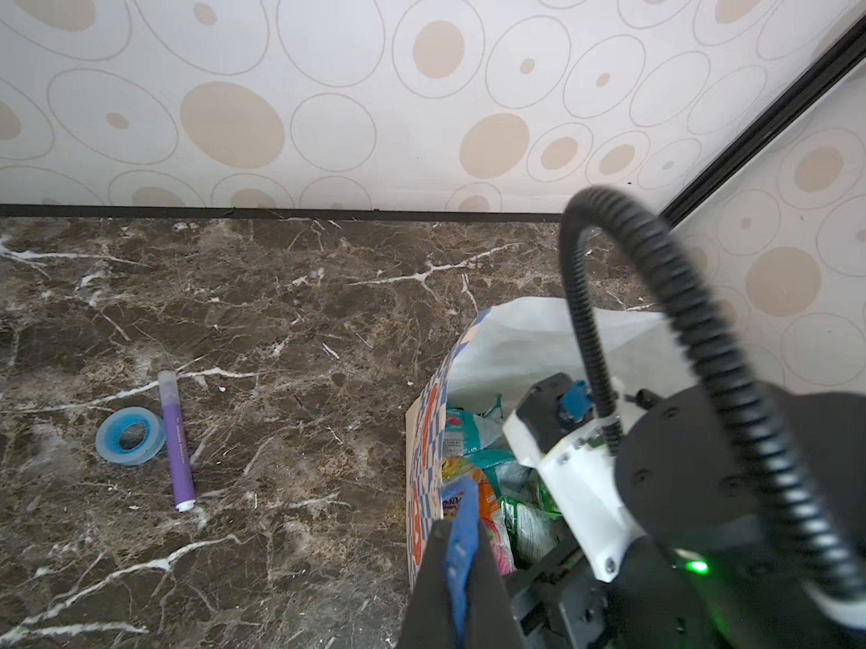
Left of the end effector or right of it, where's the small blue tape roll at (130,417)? left
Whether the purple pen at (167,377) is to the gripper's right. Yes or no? No
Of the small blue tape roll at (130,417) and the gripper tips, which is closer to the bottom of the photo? The gripper tips
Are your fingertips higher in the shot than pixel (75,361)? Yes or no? No
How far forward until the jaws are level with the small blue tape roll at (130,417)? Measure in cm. 23.0
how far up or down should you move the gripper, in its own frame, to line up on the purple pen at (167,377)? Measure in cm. down 12.6
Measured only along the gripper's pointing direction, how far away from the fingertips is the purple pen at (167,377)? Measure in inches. 10.5
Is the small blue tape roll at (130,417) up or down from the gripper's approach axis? down
